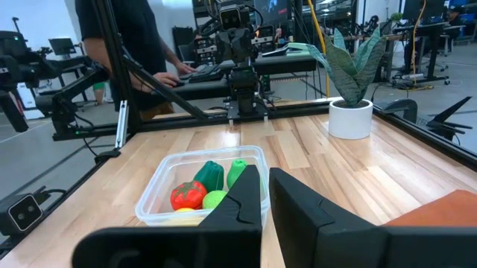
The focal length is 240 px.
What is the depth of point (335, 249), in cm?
5.0
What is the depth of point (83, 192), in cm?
47.0
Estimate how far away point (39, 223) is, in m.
0.39
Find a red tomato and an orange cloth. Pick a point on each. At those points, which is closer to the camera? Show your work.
Red tomato: at (188, 194), depth ~ 34.3 cm
Orange cloth: at (451, 211), depth ~ 30.7 cm
Depths: 30.7 < 34.3
Closer to the camera: orange cloth
